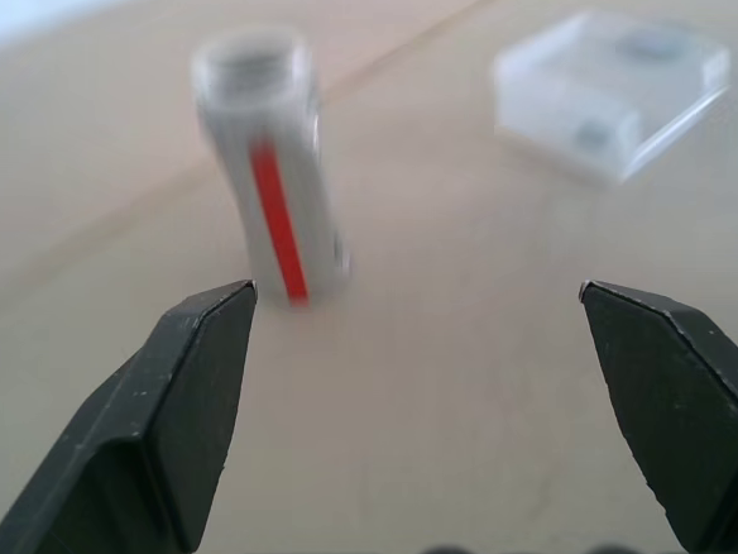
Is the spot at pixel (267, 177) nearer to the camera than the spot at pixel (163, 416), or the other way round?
the spot at pixel (163, 416)
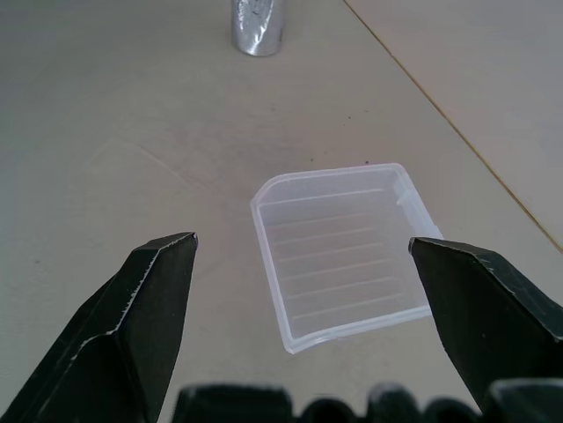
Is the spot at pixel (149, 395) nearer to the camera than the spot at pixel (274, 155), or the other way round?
the spot at pixel (149, 395)
